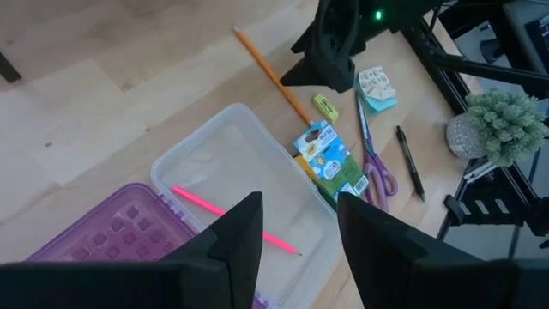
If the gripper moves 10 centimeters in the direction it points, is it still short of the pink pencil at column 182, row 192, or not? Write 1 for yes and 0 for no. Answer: 1
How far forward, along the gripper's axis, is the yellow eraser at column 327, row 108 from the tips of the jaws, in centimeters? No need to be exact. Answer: 32 centimeters.
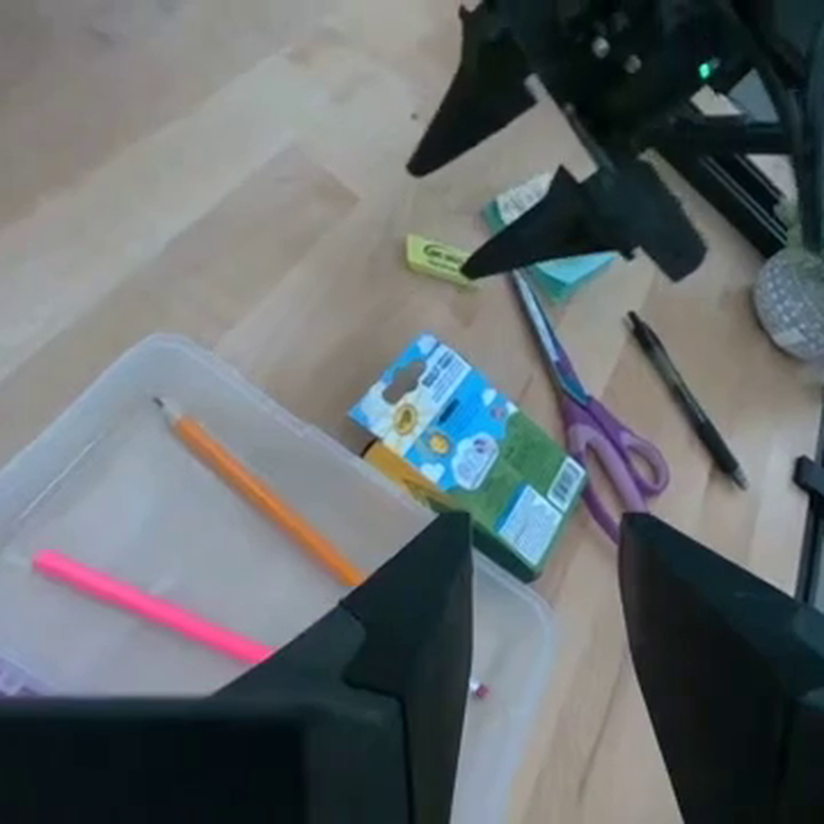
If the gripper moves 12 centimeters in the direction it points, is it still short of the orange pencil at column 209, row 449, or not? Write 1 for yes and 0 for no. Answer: 1
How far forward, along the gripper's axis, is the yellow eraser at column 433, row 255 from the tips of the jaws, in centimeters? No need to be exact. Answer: 34 centimeters.
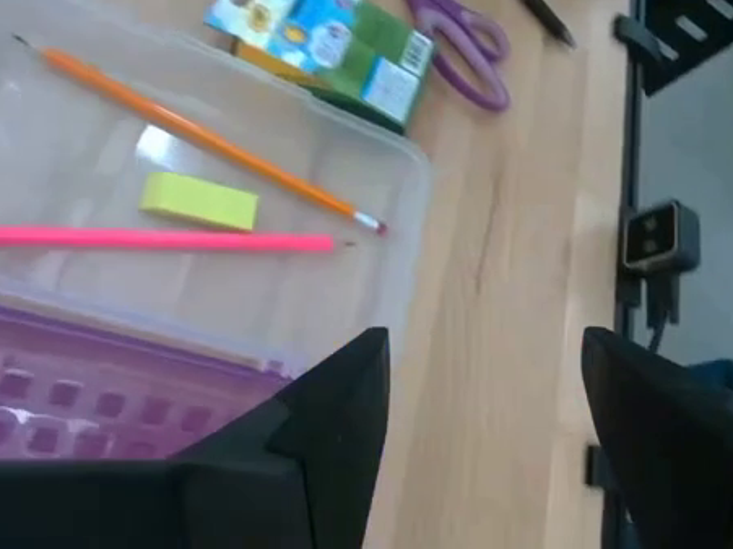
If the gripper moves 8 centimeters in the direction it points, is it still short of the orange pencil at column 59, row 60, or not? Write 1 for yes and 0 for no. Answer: 1
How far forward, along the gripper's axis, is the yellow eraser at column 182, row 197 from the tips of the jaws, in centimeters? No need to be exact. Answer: 14 centimeters.
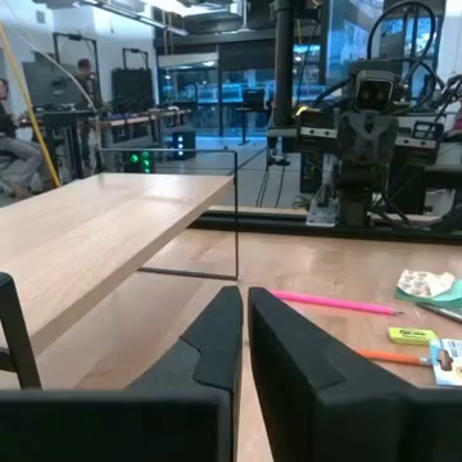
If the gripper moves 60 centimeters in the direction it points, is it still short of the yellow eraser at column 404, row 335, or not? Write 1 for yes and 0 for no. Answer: 0
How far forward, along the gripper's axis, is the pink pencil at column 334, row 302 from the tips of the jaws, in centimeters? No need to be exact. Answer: 35 centimeters.
